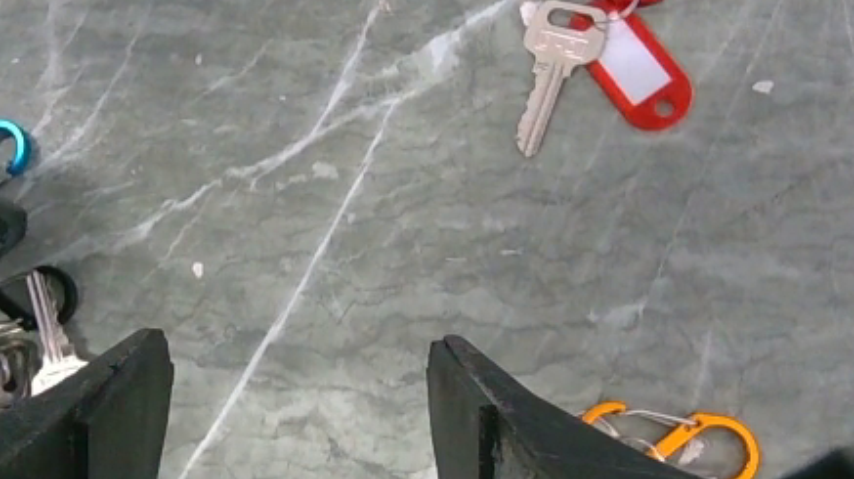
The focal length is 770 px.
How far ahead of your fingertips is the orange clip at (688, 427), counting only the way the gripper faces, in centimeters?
It's 2.3 centimeters.
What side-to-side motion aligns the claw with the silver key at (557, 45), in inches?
3.1 inches right, more or less.
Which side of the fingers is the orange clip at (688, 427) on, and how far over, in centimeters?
From here, 11.0 centimeters right.
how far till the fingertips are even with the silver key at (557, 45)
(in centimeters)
About 13.1 centimeters, forward only.
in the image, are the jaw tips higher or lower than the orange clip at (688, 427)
The jaw tips are higher in the image.
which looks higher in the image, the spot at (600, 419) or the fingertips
In the image, the fingertips appear higher than the spot at (600, 419).
